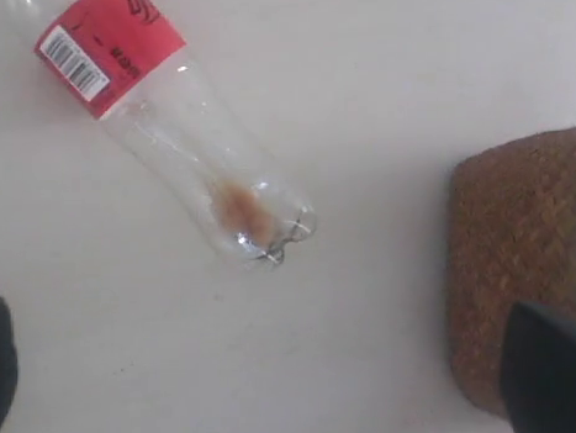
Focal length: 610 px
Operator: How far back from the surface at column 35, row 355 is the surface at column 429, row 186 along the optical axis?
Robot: The depth gap between the surface at column 35, row 355 and the farther surface at column 429, row 186 is 9.9 centimeters.
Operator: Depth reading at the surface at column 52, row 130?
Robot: The surface at column 52, row 130 sits 33.6 centimeters from the camera.
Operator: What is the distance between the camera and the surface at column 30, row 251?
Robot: In this image, the depth of the surface at column 30, row 251 is roughly 32.7 centimeters.
